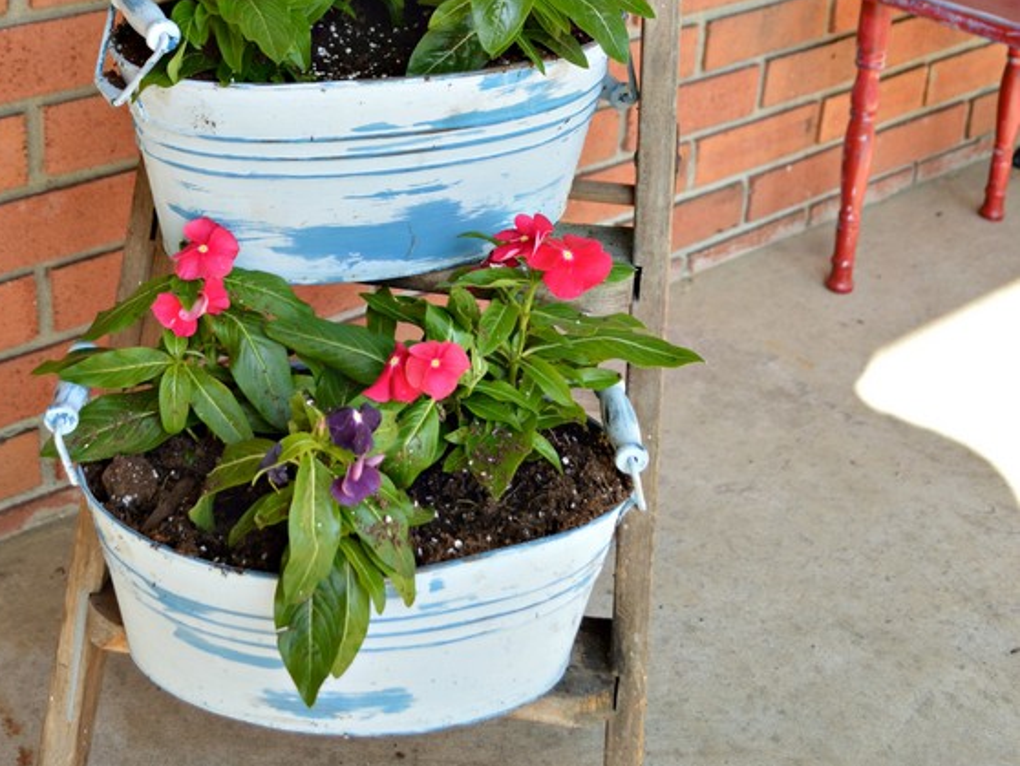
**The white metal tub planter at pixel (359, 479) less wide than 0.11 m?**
no

